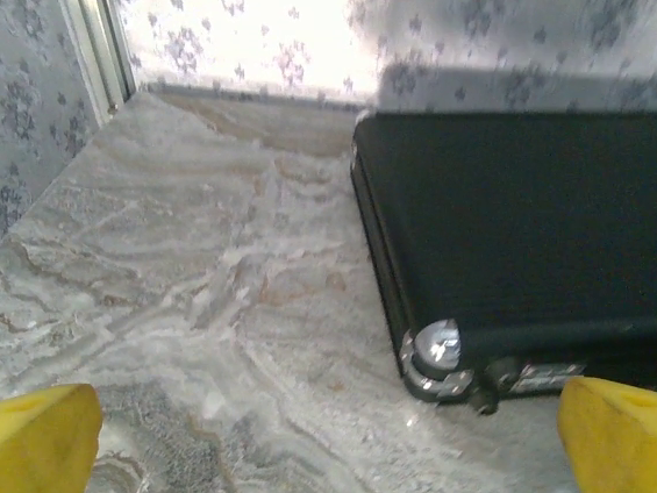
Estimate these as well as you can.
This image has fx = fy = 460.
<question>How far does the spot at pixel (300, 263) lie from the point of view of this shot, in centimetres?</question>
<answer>The depth is 31.4 centimetres.</answer>
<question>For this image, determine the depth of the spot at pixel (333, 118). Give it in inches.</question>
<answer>17.8 inches.</answer>
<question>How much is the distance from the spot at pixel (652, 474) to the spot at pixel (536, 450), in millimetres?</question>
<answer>roughly 186 millimetres</answer>
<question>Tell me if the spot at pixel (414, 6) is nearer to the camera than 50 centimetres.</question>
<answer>yep</answer>
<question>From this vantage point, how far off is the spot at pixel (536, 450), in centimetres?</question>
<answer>I'd say 23.4 centimetres.</answer>
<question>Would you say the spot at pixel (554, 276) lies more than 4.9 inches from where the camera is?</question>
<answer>yep</answer>
